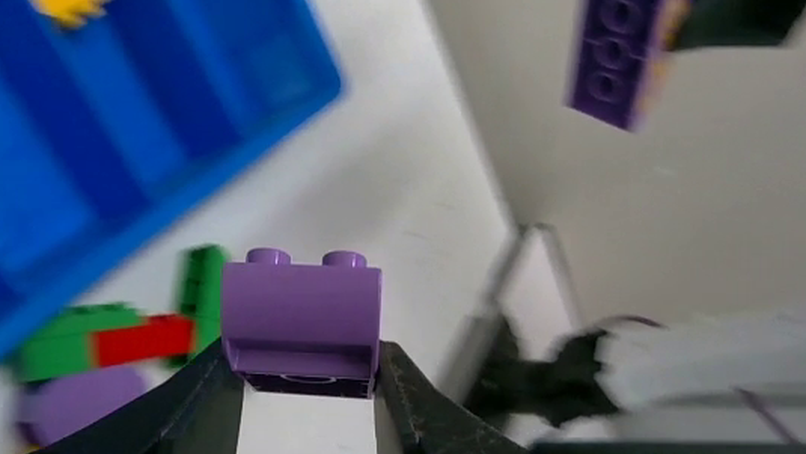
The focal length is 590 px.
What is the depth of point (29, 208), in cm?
31.0
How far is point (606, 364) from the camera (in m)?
0.58
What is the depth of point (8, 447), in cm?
29.4
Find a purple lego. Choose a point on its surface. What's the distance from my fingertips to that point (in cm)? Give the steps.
Where the fingertips would meet: at (307, 353), depth ≈ 14.9 cm
Purple lego: at (302, 325), depth ≈ 11.7 cm
Forward = object depth - fingertip depth = 11.7 - 14.9 = -3.2 cm
Right of the fingertips ≈ 0.0 cm
Down from the fingertips ≈ -0.9 cm
Total distance = √(forward² + right² + down²) = √((-3.2)² + 0.0² + (-0.9)²) = 3.3 cm
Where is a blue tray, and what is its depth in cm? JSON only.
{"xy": [27, 148], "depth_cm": 31.2}
